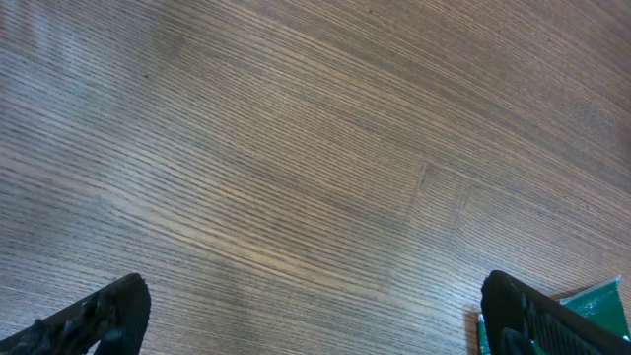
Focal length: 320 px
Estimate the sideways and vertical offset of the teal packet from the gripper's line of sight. Shift it 217 mm to the right and 121 mm down.
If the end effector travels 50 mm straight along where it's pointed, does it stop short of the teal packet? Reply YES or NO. YES.
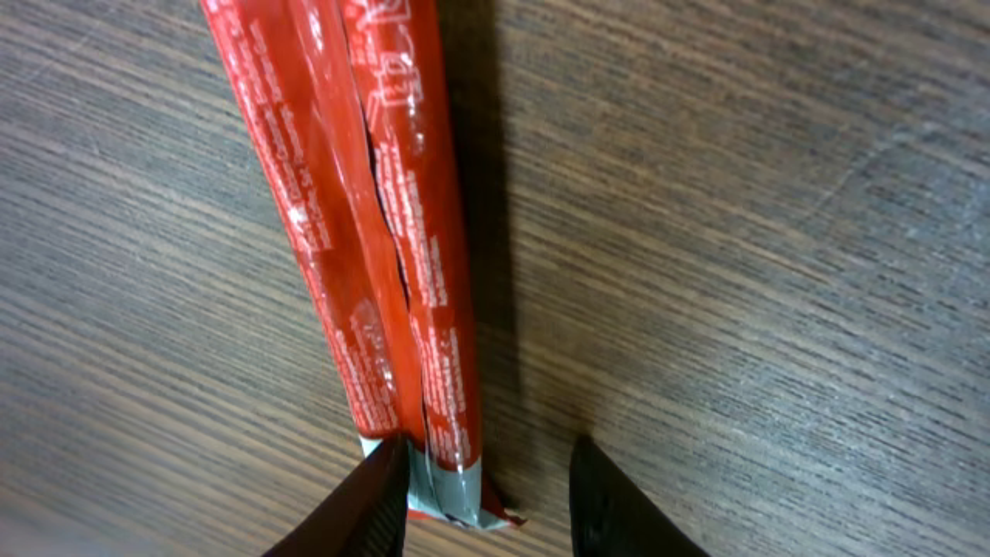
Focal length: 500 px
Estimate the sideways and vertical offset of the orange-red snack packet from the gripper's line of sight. Shift it 20 mm to the left and 70 mm up.
